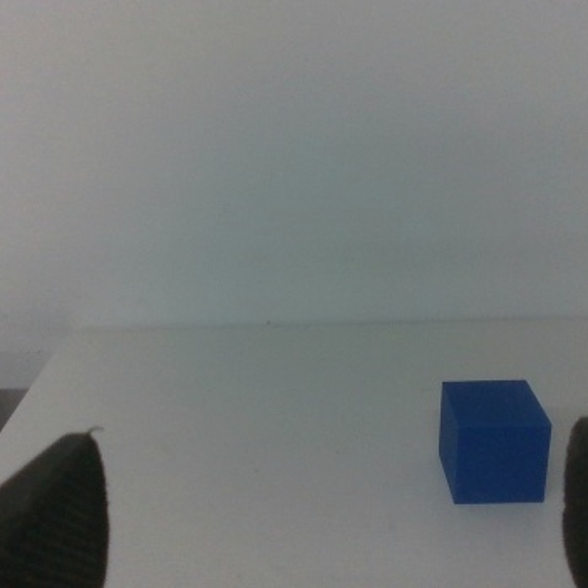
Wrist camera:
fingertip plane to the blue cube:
26.2cm.
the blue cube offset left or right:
9.8cm to the right.
